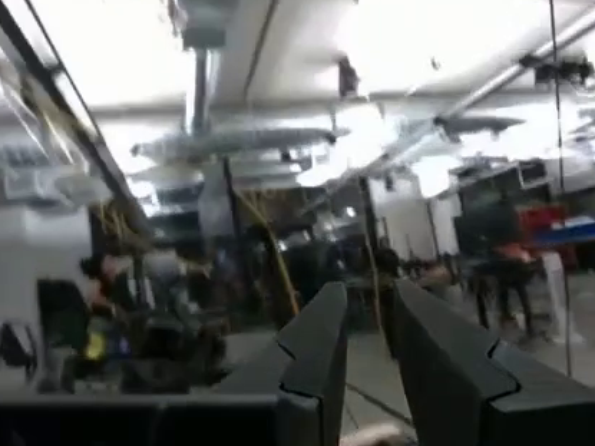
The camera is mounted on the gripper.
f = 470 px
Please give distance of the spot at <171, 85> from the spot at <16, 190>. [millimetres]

Close to 1816 millimetres.

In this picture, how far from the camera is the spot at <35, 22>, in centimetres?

306.6 centimetres, roughly.

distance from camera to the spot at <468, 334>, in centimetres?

Its depth is about 7.5 centimetres.

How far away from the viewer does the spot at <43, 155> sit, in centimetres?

It's roughly 455.2 centimetres from the lens.

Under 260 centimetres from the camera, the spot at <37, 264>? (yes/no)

no

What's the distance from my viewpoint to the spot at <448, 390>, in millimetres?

75 millimetres or so.

